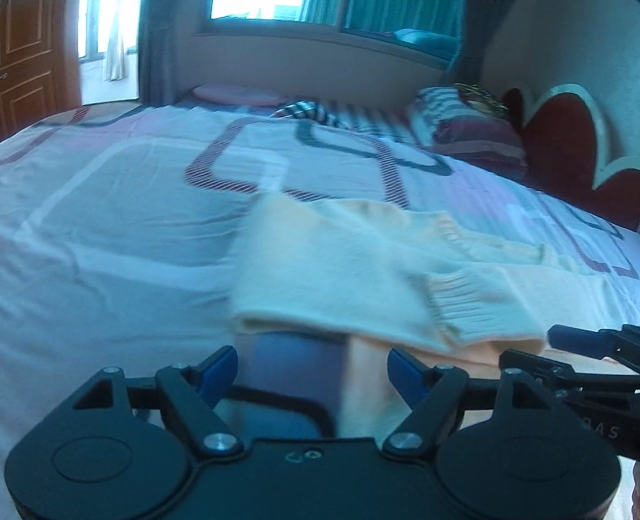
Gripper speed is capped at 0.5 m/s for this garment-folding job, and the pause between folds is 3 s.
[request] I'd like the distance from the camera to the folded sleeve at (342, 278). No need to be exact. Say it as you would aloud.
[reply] Twenty-two centimetres
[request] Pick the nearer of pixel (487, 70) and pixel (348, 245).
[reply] Pixel (348, 245)
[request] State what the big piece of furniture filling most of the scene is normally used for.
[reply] Sleeping or resting
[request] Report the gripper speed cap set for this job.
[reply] The gripper speed is capped at 0.5 m/s.
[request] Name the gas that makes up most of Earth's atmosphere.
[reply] Nitrogen makes up most of Earth's atmosphere.
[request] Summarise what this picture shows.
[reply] A dark gripper with blue-tipped jaws is held over a bed with a pale folded knitted garment lying on it, in a room with a window and a wooden door.
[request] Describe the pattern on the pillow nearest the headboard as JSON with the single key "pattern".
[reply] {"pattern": "striped"}
